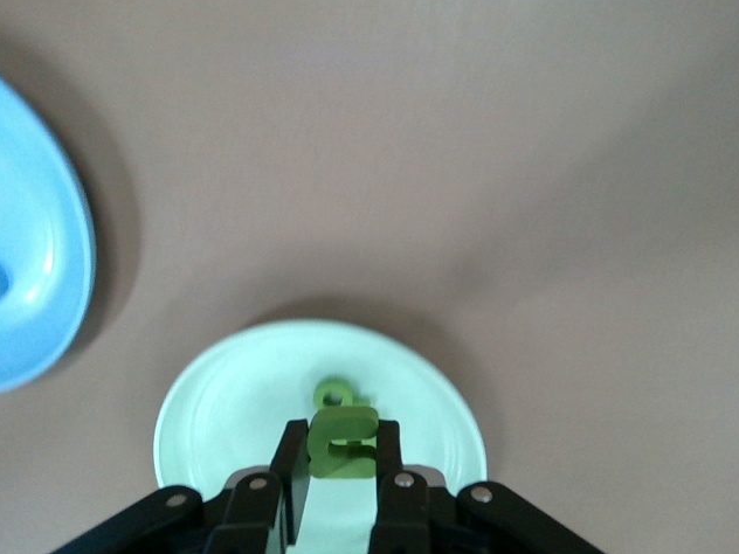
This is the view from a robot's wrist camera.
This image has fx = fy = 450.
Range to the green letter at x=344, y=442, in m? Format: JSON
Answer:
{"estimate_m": 0.145}
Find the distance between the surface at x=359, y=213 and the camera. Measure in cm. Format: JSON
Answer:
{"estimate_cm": 24.8}
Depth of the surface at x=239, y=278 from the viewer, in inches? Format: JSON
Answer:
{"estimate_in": 10.3}
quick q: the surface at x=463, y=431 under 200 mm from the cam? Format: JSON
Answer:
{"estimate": false}
